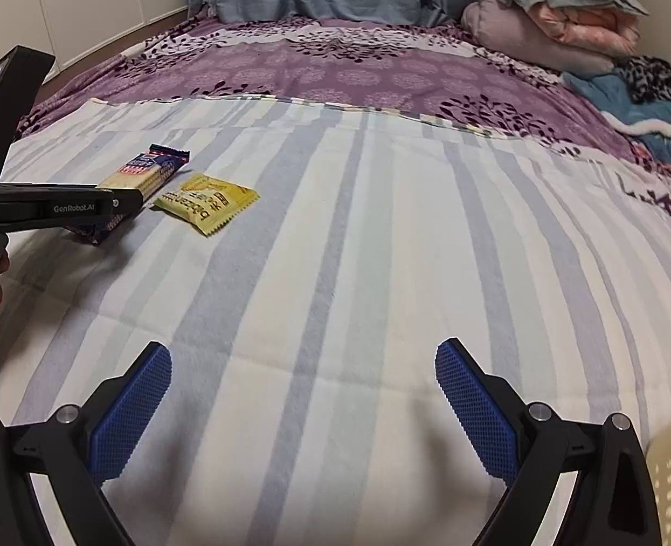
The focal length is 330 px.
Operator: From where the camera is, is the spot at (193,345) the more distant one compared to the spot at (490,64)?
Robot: no
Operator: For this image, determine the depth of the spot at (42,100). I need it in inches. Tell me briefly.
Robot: The spot at (42,100) sits about 20.6 inches away.
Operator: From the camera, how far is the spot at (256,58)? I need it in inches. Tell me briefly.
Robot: Approximately 27.1 inches.
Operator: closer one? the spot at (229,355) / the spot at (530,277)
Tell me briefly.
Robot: That would be the spot at (229,355).
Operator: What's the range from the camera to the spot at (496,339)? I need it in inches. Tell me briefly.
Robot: The camera is 6.4 inches from the spot at (496,339).
